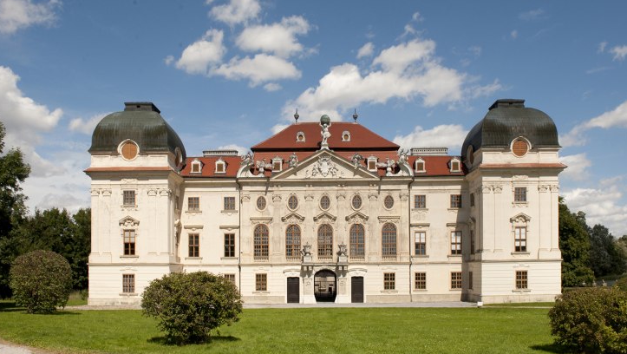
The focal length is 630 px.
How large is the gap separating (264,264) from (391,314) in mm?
17459

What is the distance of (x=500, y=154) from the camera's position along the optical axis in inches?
2035

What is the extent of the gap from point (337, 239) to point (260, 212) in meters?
7.19

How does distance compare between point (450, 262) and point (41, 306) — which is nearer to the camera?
point (41, 306)

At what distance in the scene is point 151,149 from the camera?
52.5 m

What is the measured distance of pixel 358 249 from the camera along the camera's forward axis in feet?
181

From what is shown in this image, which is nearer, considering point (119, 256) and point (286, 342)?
point (286, 342)

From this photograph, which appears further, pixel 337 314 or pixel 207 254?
pixel 207 254

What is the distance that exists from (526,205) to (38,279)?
3661 cm

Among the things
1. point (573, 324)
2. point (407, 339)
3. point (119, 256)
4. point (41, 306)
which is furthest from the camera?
point (119, 256)

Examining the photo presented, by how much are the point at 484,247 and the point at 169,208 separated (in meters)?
26.0

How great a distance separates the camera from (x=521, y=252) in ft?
168

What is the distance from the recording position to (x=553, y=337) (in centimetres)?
2758

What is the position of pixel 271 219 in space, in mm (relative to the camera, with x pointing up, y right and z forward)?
(-3675, -3711, 55436)

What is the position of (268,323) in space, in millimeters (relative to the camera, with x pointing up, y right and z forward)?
(-7826, -2414, 33988)

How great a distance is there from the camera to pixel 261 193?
55786mm

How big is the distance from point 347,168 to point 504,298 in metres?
16.8

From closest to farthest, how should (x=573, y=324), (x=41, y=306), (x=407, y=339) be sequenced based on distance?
(x=573, y=324) → (x=407, y=339) → (x=41, y=306)

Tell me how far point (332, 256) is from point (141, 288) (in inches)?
633

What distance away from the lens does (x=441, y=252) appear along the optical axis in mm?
55479

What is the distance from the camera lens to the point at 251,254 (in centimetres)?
5529

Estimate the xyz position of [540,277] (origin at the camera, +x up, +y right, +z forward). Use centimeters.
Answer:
(-805, 1827, 5086)

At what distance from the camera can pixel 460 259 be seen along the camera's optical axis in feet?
182
